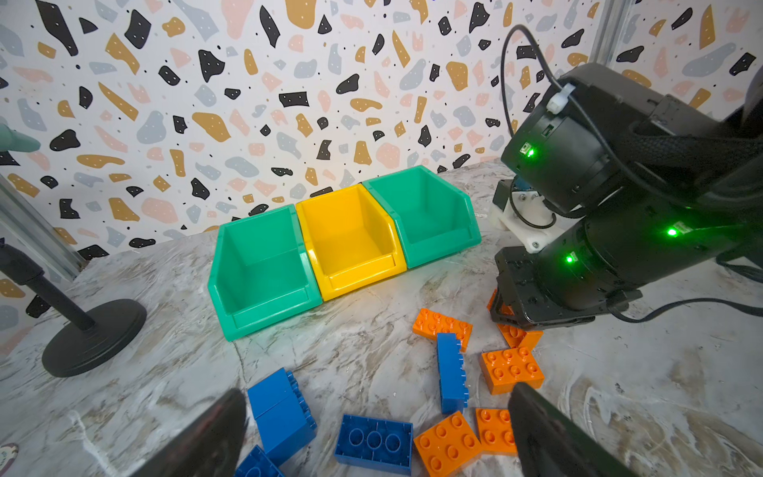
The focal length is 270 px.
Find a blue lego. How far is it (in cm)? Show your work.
Pixel: (374, 443)
Edges: (338, 439), (411, 449)
Size in pixels = sqrt((411 - 338)^2 + (449 - 439)^2) = 74 px
True size: about 6.3 cm
Depth = focal length * true size / size in pixels = 270 * 6.3 / 74 = 23.0 cm
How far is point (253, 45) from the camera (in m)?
0.460
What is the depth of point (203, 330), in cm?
36.2
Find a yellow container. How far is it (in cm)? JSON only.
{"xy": [353, 247], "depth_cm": 45.8}
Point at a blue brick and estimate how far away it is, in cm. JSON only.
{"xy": [255, 461], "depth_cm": 22.2}
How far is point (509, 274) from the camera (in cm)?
23.4
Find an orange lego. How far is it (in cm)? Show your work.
Pixel: (510, 366)
Edges: (483, 374), (538, 366)
Size in pixels = sqrt((538 - 483)^2 + (374 - 366)^2) = 56 px
True size: about 5.2 cm
Depth = focal length * true size / size in pixels = 270 * 5.2 / 56 = 25.1 cm
